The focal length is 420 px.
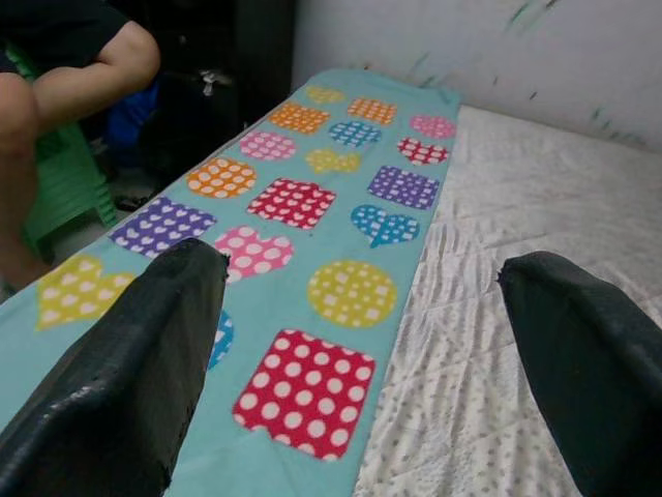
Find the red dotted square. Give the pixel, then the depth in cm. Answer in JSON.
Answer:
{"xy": [307, 390], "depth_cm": 48.9}

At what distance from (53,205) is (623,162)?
1.466 m

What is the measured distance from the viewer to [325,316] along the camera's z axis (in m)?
0.578

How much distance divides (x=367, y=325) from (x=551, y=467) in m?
0.257

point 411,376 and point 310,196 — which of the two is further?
point 310,196

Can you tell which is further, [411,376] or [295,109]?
[295,109]

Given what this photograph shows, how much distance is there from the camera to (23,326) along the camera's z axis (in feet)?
1.675

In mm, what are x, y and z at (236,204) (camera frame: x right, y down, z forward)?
(-167, -73, 754)

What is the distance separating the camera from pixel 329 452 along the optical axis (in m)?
0.437

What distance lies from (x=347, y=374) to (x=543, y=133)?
1.015 meters

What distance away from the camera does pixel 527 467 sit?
1.485ft

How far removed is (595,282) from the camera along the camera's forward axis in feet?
0.257

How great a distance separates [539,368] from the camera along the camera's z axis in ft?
0.289

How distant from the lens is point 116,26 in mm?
905

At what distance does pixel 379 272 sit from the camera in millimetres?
657

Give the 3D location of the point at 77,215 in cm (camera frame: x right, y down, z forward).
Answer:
(-70.2, -8.3, 117.5)

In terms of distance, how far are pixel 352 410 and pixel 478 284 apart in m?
0.309
